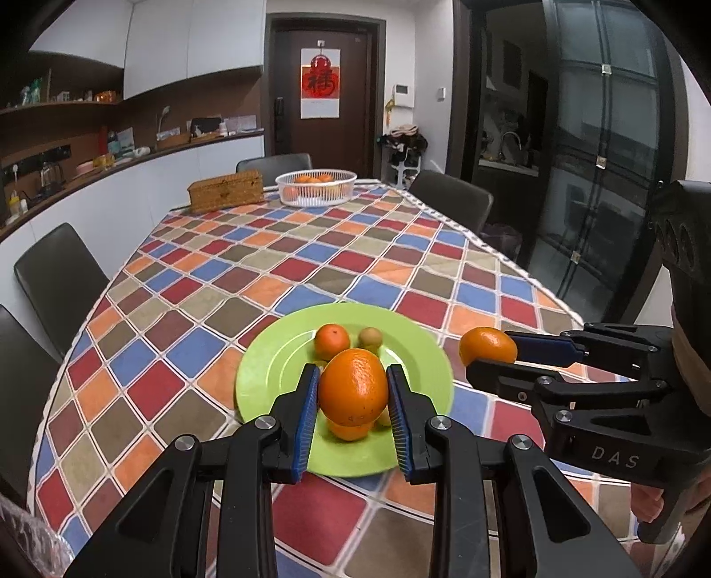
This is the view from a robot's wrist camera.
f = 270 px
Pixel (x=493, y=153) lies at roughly 2.22m from the camera.
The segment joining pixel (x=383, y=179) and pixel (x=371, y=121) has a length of 0.55m.
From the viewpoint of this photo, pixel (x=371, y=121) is 1.98m away.
